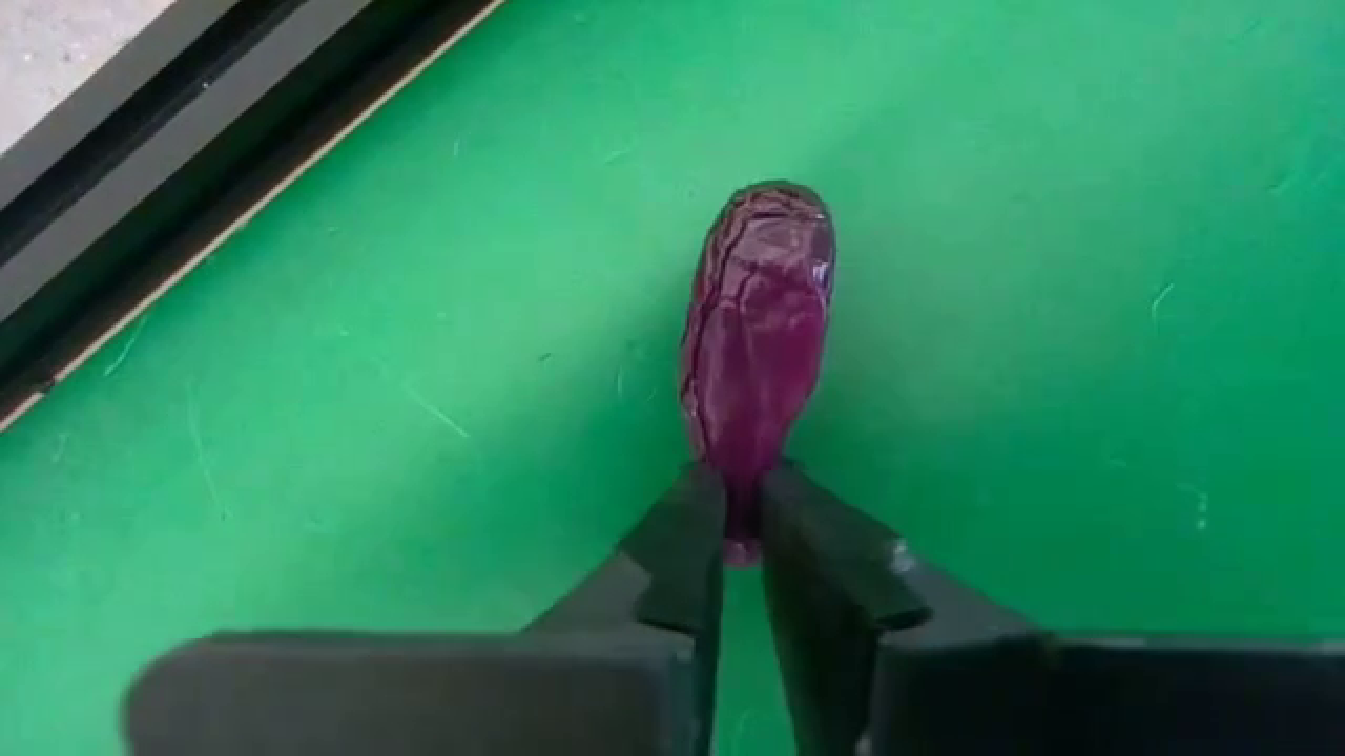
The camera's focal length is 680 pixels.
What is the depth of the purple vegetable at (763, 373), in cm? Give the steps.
True span ≈ 2.0 cm
Opposite edges: (683, 359), (813, 383)
Apparent span = sqrt((813 - 683)^2 + (383 - 359)^2) = 132 px
Depth = focal length * true span / apparent span = 680 * 2.0 / 132 = 10.3 cm
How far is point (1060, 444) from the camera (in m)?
0.113
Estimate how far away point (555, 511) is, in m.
0.118
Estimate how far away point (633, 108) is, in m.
0.113
